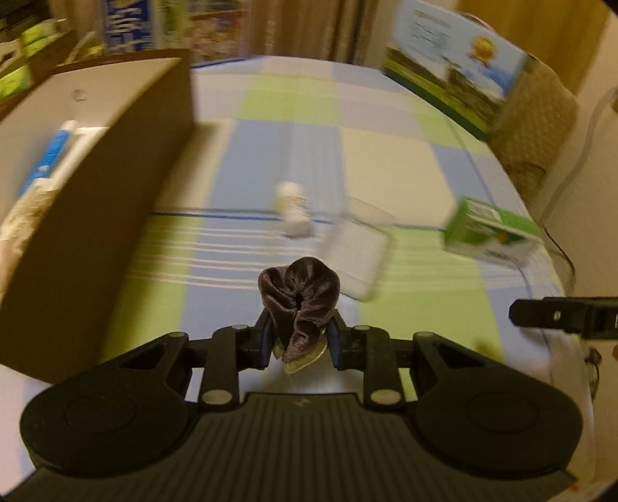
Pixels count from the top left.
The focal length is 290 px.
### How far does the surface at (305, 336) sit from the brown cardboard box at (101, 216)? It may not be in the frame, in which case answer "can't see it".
about 6.4 inches

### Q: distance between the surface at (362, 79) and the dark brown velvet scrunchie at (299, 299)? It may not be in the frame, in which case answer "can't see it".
about 20.9 inches

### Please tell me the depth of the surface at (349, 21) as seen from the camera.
about 39.9 inches

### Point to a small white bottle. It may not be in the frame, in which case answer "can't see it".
(292, 211)

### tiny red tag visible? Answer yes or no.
no

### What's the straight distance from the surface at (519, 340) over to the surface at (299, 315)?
about 10.2 inches

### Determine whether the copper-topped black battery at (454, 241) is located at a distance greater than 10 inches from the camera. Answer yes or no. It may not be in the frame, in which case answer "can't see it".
can't see it

